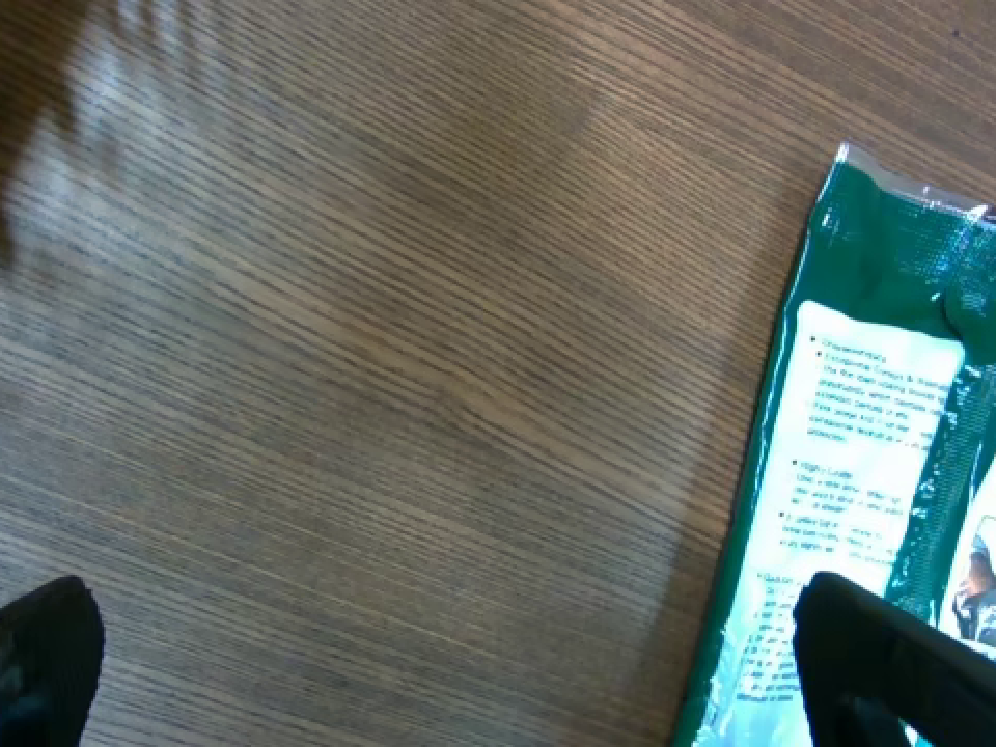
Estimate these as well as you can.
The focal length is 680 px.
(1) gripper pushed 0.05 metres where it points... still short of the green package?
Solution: yep
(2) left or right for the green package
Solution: right
